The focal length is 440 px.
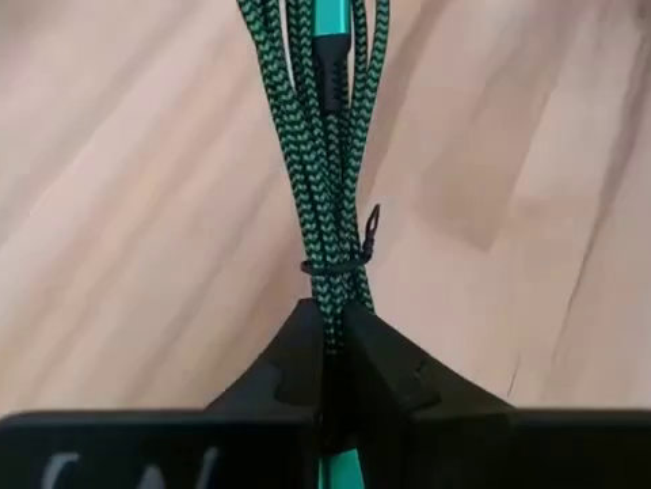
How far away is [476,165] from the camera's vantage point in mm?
246

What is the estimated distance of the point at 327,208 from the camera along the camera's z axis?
0.100 metres

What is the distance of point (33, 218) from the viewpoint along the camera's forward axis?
0.643ft

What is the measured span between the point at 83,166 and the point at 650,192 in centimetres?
30.7

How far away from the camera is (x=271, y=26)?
0.098 m

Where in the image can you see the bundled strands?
(328,306)

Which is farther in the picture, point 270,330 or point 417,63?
point 417,63

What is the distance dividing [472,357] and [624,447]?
0.183 m

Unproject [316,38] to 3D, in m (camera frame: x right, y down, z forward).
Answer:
(-0.002, -0.047, 0.100)

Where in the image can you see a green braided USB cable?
(323,150)

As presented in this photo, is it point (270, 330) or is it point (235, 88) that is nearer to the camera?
point (270, 330)

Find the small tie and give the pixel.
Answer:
(335, 269)

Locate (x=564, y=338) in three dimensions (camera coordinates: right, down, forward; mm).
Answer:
(117, 46, 223)

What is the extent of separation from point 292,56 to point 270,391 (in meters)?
0.076

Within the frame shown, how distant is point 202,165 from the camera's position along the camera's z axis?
8.61 inches

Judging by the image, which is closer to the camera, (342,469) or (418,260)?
(342,469)

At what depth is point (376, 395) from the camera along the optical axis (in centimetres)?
7.4

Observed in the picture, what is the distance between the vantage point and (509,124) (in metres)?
0.258

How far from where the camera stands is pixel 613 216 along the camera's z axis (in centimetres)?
25.0
